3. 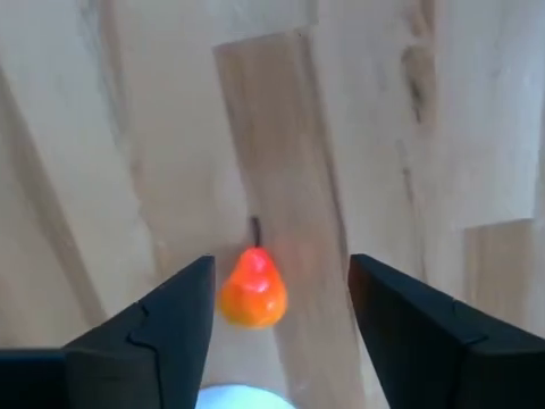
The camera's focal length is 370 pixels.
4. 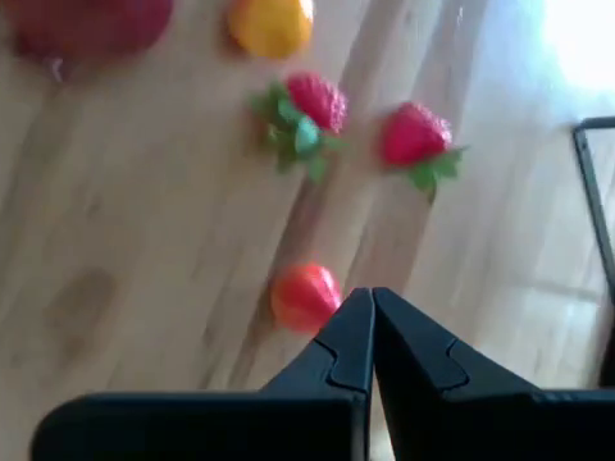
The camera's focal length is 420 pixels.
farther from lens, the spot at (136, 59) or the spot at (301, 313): The spot at (301, 313)
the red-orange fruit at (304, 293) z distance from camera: 175 millimeters
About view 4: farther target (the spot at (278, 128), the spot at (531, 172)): The spot at (531, 172)
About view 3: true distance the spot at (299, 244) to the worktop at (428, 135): 76 millimeters
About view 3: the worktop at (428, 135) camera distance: 164 millimeters
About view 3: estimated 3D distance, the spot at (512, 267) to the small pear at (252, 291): 131 millimeters
